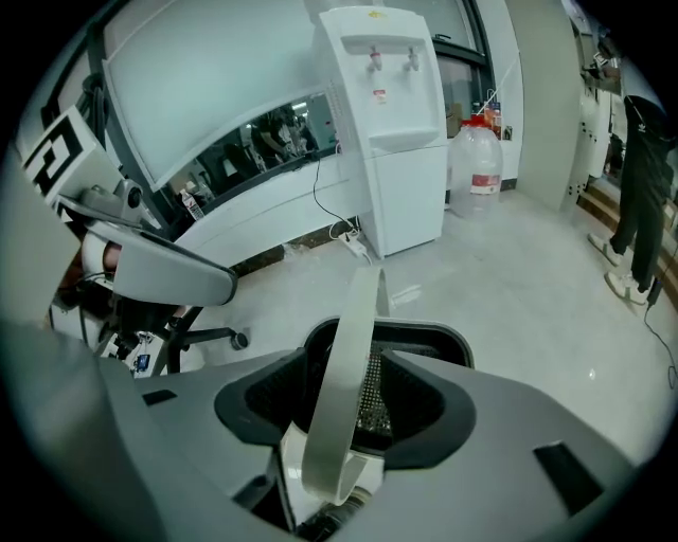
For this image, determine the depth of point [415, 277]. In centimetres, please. About 56.0 cm.
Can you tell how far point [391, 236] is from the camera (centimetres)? The camera is 58.6 cm from point [391, 236].
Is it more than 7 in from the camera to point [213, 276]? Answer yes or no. No
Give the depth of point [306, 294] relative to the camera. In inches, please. That's 25.9 in.
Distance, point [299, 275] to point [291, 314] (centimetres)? ~21.0 cm
